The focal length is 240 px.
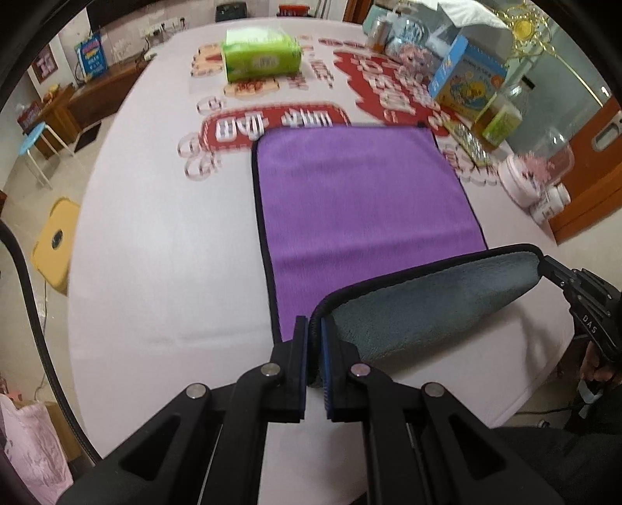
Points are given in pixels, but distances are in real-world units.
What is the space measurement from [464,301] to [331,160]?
21.3 cm

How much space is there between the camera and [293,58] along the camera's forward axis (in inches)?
11.84

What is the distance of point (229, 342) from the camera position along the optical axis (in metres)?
0.200

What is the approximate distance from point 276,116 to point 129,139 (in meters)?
0.237

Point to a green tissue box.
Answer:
(262, 56)

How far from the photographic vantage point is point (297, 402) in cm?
6.3

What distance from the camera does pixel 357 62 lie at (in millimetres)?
392

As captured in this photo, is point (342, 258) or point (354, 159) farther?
point (354, 159)

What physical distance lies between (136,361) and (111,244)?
0.445ft

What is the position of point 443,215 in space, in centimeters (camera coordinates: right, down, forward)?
(17.4, -6.1, 27.1)

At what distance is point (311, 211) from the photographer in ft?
0.803

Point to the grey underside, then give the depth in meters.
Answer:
(428, 307), 0.146 meters

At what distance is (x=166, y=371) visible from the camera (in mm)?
181

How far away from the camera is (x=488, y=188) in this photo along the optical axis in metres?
0.318

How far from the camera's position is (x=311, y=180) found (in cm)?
25.8

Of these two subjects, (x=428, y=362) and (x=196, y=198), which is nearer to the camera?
(x=428, y=362)

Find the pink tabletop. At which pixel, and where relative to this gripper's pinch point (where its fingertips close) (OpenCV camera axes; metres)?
(156, 233), offset (-0.166, -0.067, 0.090)

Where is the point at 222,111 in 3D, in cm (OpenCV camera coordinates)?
(-12.9, -22.5, 28.7)

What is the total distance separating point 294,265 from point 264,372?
0.157 m

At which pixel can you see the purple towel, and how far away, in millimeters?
(358, 194), 259 millimeters

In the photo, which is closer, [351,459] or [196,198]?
[351,459]
